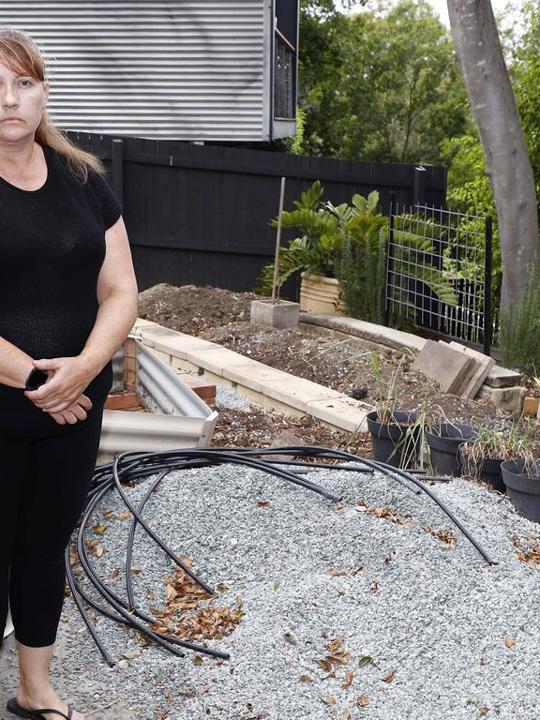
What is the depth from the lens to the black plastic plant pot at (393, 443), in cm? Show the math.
Edge pixels: (396, 409), (397, 468)
Actual span across the line of sight ≈ 28.2 cm
Span in the image = √((397 - 396)² + (468 - 409)²) = 59 px
Focal length ≈ 920 px
Depth = focal length · actual span / span in the image = 920 · 28.2 / 59 = 439.7 cm
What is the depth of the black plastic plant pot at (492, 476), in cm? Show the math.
Edge pixels: (496, 459), (501, 493)
Actual span across the line of sight ≈ 15.5 cm
Span in the image = √((501 - 496)² + (493 - 459)²) = 34 px
Depth = focal length · actual span / span in the image = 920 · 15.5 / 34 = 419.4 cm
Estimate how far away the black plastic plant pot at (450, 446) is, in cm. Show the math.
Edge pixels: (449, 422), (449, 477)
Actual span across the line of sight ≈ 25.3 cm
Span in the image = 477 - 422 = 55 px
Depth = focal length · actual span / span in the image = 920 · 25.3 / 55 = 423.2 cm
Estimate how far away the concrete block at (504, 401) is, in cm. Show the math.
Edge pixels: (477, 397), (524, 398)
Actual span across the line of sight ≈ 30.1 cm
Span in the image = √((524 - 477)² + (398 - 397)²) = 47 px
Depth = focal length · actual span / span in the image = 920 · 30.1 / 47 = 589.2 cm
